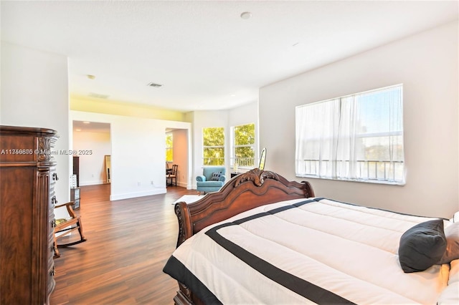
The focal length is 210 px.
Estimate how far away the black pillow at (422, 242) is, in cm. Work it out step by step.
Edges: (422, 222), (422, 271)
Physical size ≈ 23.6 cm
Size in the image = 271 − 222 = 49 px
Distance = focal length × physical size ÷ size in the image = 210 × 23.6 ÷ 49 = 101.1 cm
